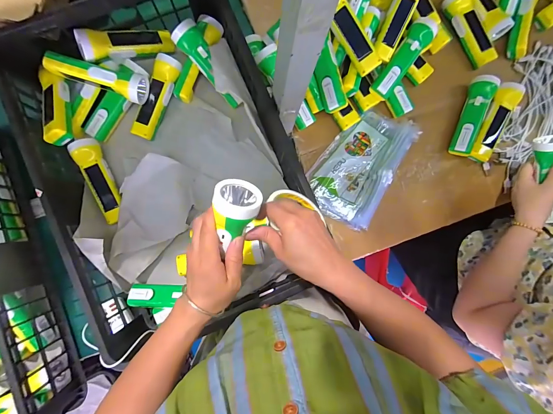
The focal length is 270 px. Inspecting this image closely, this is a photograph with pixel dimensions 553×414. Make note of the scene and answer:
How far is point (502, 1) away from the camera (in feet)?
1.97

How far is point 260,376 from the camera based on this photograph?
0.792ft

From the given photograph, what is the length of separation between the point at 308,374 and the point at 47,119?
0.59 m

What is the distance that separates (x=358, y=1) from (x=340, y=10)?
0.172ft

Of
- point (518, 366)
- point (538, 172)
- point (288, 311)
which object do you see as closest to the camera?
point (288, 311)

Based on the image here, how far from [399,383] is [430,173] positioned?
1.623 feet

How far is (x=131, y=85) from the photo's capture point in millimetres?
490

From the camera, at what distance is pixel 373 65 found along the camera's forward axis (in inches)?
19.50

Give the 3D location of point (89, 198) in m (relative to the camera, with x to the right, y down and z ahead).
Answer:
(-0.353, -0.016, 0.517)

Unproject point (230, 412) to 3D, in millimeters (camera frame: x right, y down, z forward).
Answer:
(-37, 166, 220)

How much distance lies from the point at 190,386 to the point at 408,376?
192 millimetres

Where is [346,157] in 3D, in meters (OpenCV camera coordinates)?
(0.150, -0.105, 0.583)

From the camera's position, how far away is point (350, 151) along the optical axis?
0.59m

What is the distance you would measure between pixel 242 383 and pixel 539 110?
0.80 metres

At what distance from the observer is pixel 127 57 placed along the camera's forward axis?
53.5cm

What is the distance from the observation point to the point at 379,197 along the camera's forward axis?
1.834 ft

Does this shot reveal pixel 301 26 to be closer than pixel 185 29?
Yes

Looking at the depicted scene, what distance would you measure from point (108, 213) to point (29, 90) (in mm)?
265

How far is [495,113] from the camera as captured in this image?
579 millimetres

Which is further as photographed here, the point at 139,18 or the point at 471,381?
the point at 139,18

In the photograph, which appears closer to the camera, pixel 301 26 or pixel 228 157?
pixel 301 26

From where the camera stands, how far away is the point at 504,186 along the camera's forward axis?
0.60 meters

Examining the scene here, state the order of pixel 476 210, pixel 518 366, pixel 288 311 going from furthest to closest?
1. pixel 476 210
2. pixel 518 366
3. pixel 288 311
